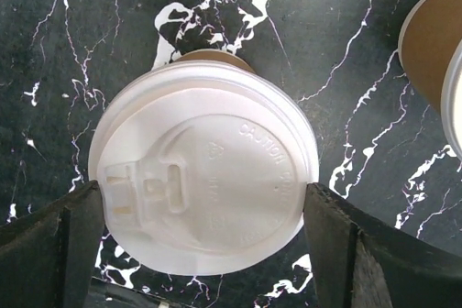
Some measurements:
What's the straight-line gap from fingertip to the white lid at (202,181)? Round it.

1 centimeter

